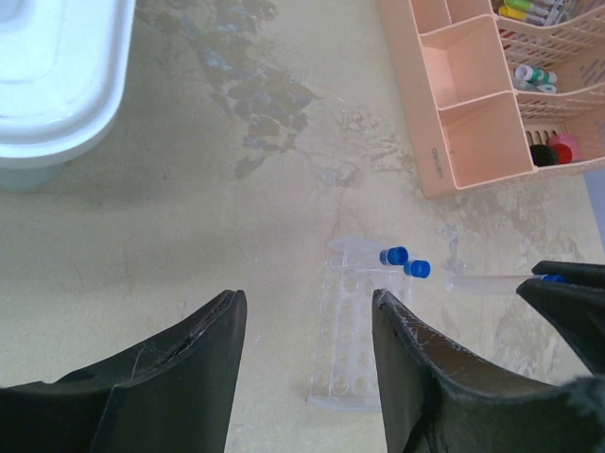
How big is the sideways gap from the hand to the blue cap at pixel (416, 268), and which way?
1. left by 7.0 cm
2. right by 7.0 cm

2

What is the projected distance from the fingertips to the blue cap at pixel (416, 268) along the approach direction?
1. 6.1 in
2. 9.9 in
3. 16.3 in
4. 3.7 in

4

